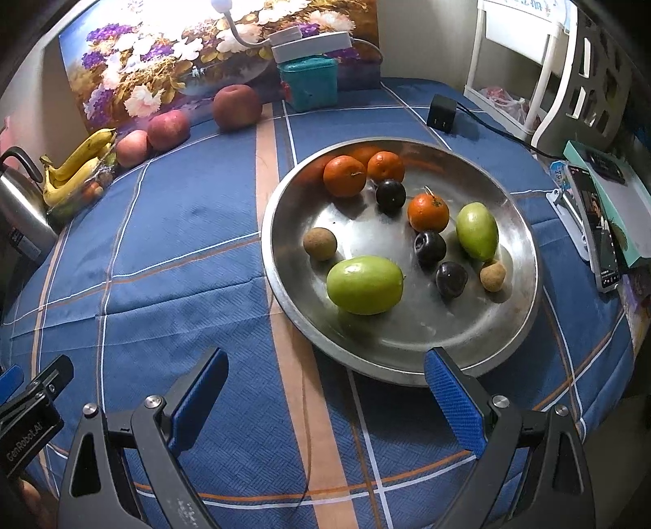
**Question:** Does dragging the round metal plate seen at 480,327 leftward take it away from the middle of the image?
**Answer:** no

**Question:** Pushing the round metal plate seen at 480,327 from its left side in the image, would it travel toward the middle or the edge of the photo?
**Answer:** the edge

